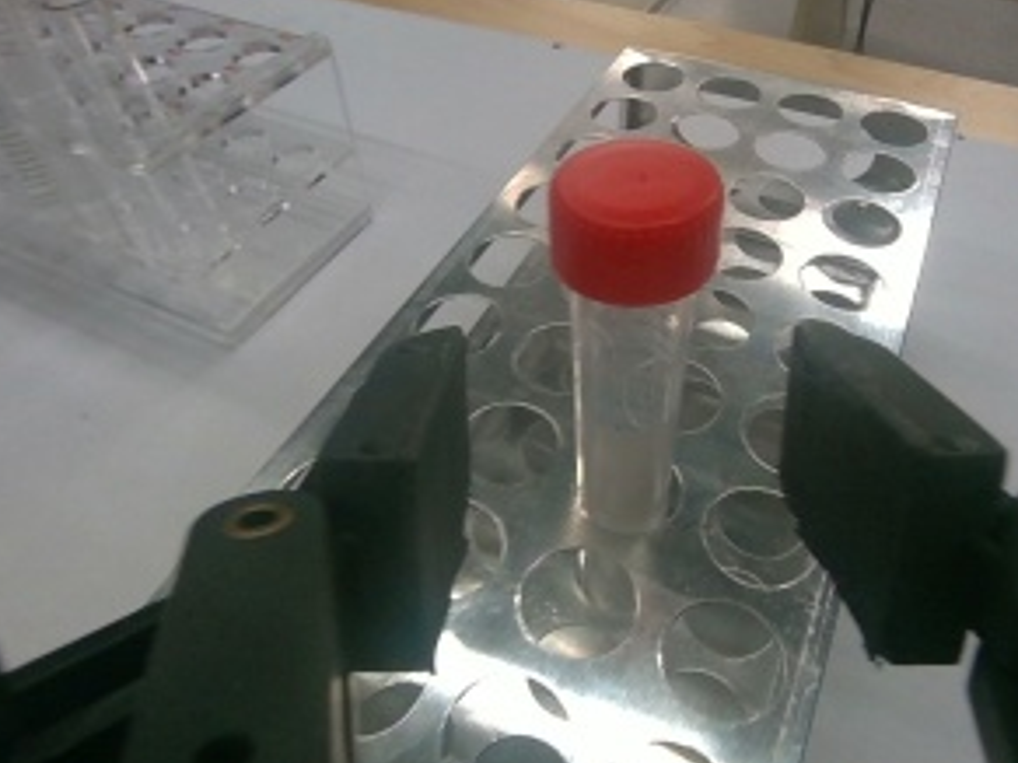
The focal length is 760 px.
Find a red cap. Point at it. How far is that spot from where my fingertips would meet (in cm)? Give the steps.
Where the fingertips would meet: pixel (633, 439), depth ~ 11.2 cm
Red cap: pixel (638, 187), depth ~ 8.4 cm
Forward = object depth - fingertip depth = 8.4 - 11.2 = -2.8 cm
Right of the fingertips ~ -0.2 cm
Down from the fingertips ~ -3.0 cm
Straight-line distance = sqrt(forward**2 + right**2 + down**2) = sqrt((-2.8)**2 + (-0.2)**2 + (-3.0)**2) = 4.1 cm
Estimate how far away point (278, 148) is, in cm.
26.9
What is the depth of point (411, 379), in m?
0.09
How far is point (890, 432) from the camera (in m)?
0.08
